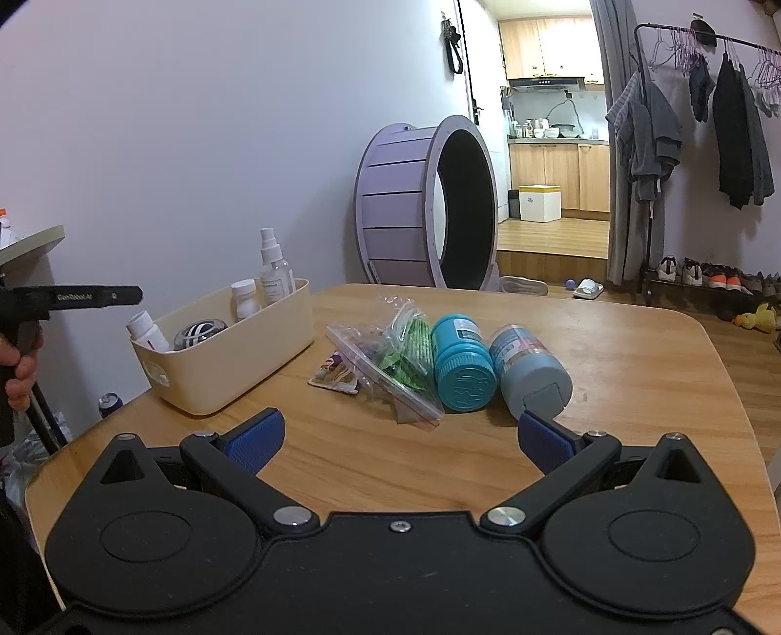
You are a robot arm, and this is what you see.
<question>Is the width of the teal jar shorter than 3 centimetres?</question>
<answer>No</answer>
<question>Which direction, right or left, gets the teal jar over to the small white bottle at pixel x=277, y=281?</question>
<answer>left</answer>
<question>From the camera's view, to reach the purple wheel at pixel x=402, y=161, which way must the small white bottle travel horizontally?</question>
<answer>right</answer>
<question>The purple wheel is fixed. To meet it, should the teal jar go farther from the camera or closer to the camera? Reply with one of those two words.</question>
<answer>farther</answer>
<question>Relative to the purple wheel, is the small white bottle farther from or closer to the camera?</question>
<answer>closer</answer>
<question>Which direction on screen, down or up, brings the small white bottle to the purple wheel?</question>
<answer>up</answer>
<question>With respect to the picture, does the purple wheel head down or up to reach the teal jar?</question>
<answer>down</answer>
